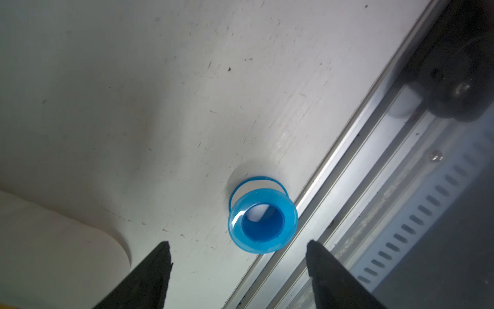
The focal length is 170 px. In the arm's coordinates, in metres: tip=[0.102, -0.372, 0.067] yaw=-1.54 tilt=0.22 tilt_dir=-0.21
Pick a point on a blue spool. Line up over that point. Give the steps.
Blue spool: pixel (261, 234)
Going straight down, the gripper lands at: (242, 213)
Offset right in the image ≈ 0.015 m
Offset up in the image ≈ -0.022 m
Image right, in the arm's axes = (cos(yaw), sin(yaw)) = (cos(-1.54), sin(-1.54)) = (0.031, -1.000)
Image up, in the arm's axes = (-sin(yaw), cos(yaw)) = (1.000, 0.031)
Move = offset right × image right + offset up × image up = 0.015 × (0.031, -1.000) + (-0.022) × (1.000, 0.031) = (-0.022, -0.016) m
Target = tip + move = (0.102, -0.372) + (-0.022, -0.016) = (0.080, -0.388) m
Length of the move = √((-0.022)² + (-0.016)²) = 0.027 m
Lined up to begin with (within 0.02 m)? 0.027 ≥ 0.02, so no
